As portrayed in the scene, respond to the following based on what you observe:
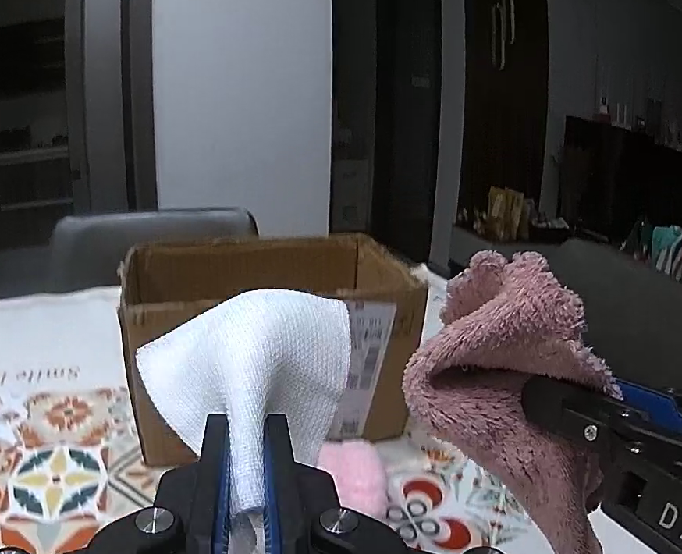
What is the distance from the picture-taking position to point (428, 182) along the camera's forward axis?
3.10 meters

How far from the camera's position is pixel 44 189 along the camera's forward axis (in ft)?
9.31

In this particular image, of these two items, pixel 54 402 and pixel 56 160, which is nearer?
pixel 54 402

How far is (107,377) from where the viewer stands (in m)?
0.47

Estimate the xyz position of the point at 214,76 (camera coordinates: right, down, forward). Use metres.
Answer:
(-0.371, -0.635, 1.379)

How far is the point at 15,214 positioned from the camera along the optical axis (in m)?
2.78

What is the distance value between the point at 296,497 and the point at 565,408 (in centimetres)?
9.7

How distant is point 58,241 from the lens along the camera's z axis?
0.70 metres

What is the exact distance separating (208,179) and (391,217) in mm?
2331

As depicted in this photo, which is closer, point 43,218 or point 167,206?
point 167,206

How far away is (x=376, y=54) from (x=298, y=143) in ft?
7.96

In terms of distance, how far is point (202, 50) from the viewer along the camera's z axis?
1.34 metres

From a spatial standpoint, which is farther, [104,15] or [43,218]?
[43,218]

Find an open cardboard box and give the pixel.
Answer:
(275, 276)

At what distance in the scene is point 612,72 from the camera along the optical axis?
9.285 feet

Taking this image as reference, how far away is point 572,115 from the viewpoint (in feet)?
9.28

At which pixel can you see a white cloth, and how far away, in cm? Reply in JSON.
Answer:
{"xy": [251, 378], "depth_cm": 12.9}

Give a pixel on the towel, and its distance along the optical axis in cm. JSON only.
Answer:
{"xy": [501, 370], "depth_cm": 15.7}

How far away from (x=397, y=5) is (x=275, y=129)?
2.30 m

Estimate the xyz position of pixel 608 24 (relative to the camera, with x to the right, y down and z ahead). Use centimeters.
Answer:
(201.0, -179.0, 271.5)
